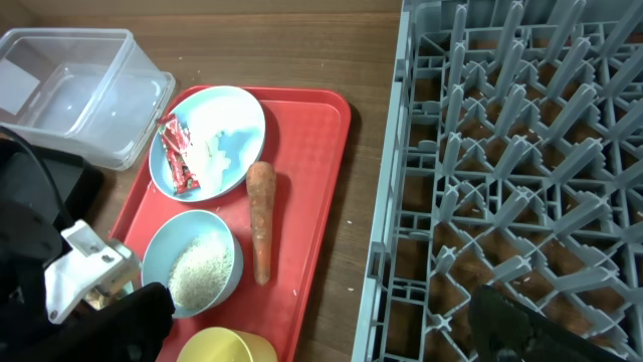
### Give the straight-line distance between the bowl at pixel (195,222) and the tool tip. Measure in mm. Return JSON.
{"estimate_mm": 333}

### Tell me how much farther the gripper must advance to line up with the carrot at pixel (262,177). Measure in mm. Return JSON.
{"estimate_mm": 285}

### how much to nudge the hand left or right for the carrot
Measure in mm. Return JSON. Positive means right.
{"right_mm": -69}

